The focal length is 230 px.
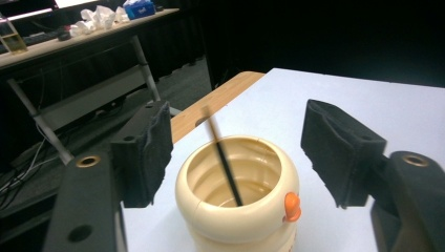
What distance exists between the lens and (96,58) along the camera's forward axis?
1.601 m

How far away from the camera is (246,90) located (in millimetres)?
515

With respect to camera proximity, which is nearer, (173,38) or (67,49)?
(67,49)

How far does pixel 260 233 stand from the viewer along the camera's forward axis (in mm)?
161

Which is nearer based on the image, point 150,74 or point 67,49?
point 67,49

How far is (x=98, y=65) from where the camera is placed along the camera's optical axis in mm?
1630

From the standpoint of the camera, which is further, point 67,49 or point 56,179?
point 56,179

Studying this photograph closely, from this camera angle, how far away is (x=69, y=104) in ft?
4.785

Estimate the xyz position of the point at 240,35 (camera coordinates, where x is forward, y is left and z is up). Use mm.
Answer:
(1270, -103, 508)

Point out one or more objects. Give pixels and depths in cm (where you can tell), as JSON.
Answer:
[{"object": "pot", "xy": [236, 210], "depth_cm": 15.8}, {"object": "stick", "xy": [224, 157]}, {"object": "cluttered bench", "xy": [79, 39], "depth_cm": 99.2}]

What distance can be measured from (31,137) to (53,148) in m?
0.155

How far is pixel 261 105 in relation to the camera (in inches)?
17.77

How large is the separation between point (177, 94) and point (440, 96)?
6.237ft

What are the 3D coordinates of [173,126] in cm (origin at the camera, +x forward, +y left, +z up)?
(47.9, 10.2, -0.1)

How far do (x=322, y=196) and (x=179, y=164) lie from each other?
20.3cm

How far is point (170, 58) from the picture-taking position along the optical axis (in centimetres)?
240.6

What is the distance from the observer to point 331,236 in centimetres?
22.8

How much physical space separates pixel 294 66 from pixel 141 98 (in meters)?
1.546
